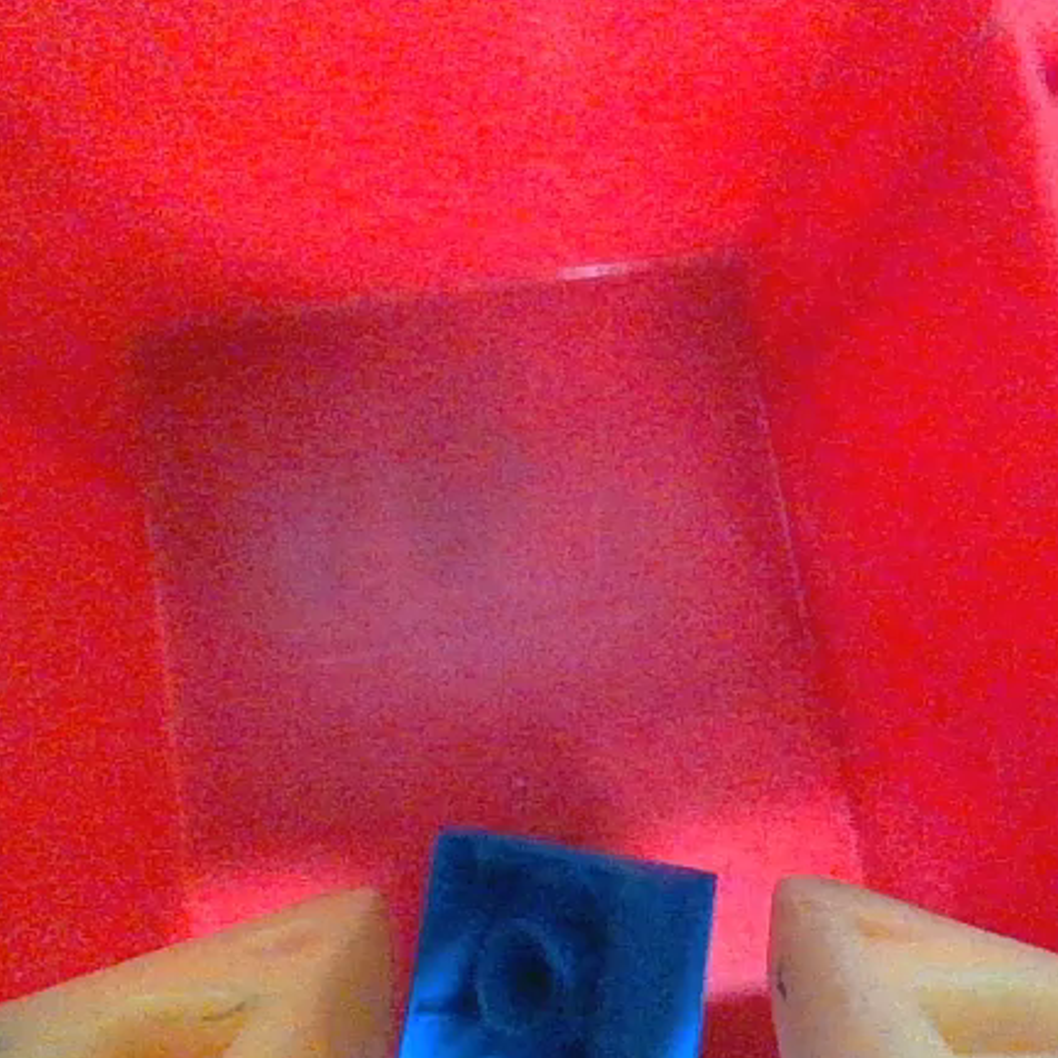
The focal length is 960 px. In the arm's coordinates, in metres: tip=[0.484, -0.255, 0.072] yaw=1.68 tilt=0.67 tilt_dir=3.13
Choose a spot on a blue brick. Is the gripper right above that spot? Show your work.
Blue brick: at (552, 1007)
Going straight down, the gripper lands at: (576, 921)
Error right in the picture ≈ -0.003 m
Error up in the picture ≈ -0.009 m
Picture right, in the arm's axes = (cos(yaw), sin(yaw)) = (cos(1.68), sin(1.68)) = (-0.109, 0.994)
Picture up, in the arm's axes = (-sin(yaw), cos(yaw)) = (-0.994, -0.109)
Move = error right × picture right + error up × picture up = -0.003 × (-0.109, 0.994) + (-0.009) × (-0.994, -0.109) = (0.009, -0.002) m
Goal = tip + move = (0.484, -0.255) + (0.009, -0.002) = (0.493, -0.257) m
Distance to move = √(0.009² + (-0.002)²) = 0.009 m
Lined up (within 0.02 m)? 0.009 < 0.02, so yes
